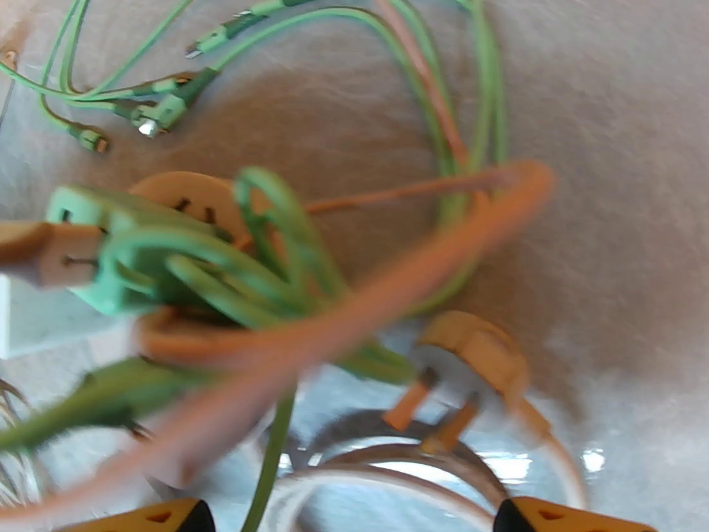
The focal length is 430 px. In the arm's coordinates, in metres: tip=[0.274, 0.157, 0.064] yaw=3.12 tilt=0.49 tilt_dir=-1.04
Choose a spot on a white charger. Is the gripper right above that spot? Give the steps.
White charger: pixel (26, 323)
Spot straight below the gripper: (393, 420)
Gap right in the picture ≈ -0.094 m
Gap up in the picture ≈ 0.041 m
Picture right, in the arm's axes = (cos(yaw), sin(yaw)) = (cos(3.12), sin(3.12)) = (-1.000, 0.022)
Picture up, in the arm's axes = (-sin(yaw), cos(yaw)) = (-0.022, -1.000)
Move = gap right × picture right + gap up × picture up = -0.094 × (-1.000, 0.022) + 0.041 × (-0.022, -1.000) = (0.093, -0.043) m
New position = tip + move = (0.274, 0.157) + (0.093, -0.043) = (0.367, 0.114) m
Distance to move = √(0.093² + (-0.043)²) = 0.102 m
Lined up (within 0.02 m)? 0.102 ≥ 0.02, so no
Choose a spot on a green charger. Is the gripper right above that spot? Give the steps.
Green charger: pixel (102, 234)
Spot straight below the gripper: (393, 420)
Gap right in the picture ≈ -0.052 m
Gap up in the picture ≈ 0.064 m
Picture right, in the arm's axes = (cos(yaw), sin(yaw)) = (cos(3.12), sin(3.12)) = (-1.000, 0.022)
Picture up, in the arm's axes = (-sin(yaw), cos(yaw)) = (-0.022, -1.000)
Move = gap right × picture right + gap up × picture up = -0.052 × (-1.000, 0.022) + 0.064 × (-0.022, -1.000) = (0.051, -0.065) m
New position = tip + move = (0.274, 0.157) + (0.051, -0.065) = (0.325, 0.092) m
Distance to move = √(0.051² + (-0.065)²) = 0.083 m
Lined up (within 0.02 m)? 0.083 ≥ 0.02, so no
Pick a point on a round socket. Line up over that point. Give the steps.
Round socket: pixel (167, 192)
Spot straight below the gripper: (393, 420)
Gap right in the picture ≈ -0.074 m
Gap up in the picture ≈ 0.082 m
Picture right, in the arm's axes = (cos(yaw), sin(yaw)) = (cos(3.12), sin(3.12)) = (-1.000, 0.022)
Picture up, in the arm's axes = (-sin(yaw), cos(yaw)) = (-0.022, -1.000)
Move = gap right × picture right + gap up × picture up = -0.074 × (-1.000, 0.022) + 0.082 × (-0.022, -1.000) = (0.072, -0.084) m
New position = tip + move = (0.274, 0.157) + (0.072, -0.084) = (0.346, 0.073) m
Distance to move = √(0.072² + (-0.084)²) = 0.111 m
Lined up already (within 0.02 m)? 0.111 ≥ 0.02, so no
